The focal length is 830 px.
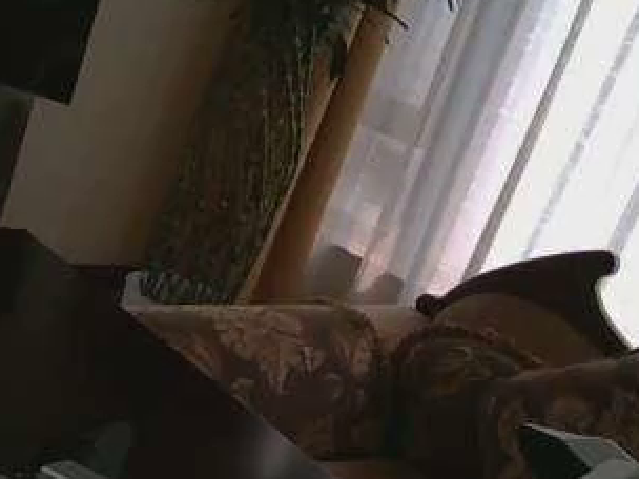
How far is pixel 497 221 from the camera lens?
8.216 ft

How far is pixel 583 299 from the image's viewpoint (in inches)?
68.02

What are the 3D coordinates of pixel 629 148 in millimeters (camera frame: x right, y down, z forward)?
(850, -250, 2289)

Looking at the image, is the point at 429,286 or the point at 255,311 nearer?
the point at 255,311

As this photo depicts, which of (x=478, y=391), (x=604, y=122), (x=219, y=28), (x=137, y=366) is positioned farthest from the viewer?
(x=219, y=28)

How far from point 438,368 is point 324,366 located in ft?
0.760

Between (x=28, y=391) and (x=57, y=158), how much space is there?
234.6cm

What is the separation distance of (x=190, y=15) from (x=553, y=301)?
1.740m

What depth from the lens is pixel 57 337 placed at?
2.049 ft

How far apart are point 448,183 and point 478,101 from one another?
0.269 metres

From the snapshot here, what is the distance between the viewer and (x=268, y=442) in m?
0.584

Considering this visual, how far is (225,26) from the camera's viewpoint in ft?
9.798

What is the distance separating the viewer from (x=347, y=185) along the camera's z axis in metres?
2.881

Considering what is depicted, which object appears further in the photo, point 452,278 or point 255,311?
point 452,278

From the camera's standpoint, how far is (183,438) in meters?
0.549

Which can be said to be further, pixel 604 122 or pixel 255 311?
pixel 604 122

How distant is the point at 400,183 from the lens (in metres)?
2.750

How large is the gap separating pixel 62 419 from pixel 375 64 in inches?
93.18

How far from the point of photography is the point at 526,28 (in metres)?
2.495

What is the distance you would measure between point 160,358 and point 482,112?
2.069m

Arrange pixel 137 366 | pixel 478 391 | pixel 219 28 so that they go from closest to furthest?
1. pixel 137 366
2. pixel 478 391
3. pixel 219 28

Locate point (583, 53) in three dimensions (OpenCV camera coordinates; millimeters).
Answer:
(754, -532, 2383)

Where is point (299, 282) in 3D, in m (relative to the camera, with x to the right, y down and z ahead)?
(-0.071, 0.152, 2.882)
